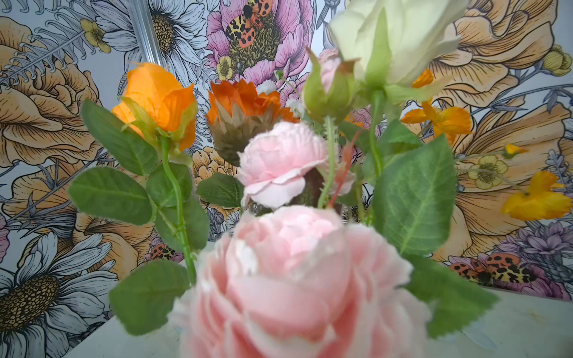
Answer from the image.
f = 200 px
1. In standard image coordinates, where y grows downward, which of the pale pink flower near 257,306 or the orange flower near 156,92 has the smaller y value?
the orange flower
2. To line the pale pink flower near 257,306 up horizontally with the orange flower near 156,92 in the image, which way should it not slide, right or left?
right
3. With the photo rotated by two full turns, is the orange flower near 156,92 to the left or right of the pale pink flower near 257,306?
left
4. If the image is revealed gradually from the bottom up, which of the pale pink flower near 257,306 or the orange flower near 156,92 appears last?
the orange flower
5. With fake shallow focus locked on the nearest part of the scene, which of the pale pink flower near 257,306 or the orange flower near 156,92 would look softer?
the orange flower
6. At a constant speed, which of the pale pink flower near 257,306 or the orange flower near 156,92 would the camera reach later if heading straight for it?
the orange flower
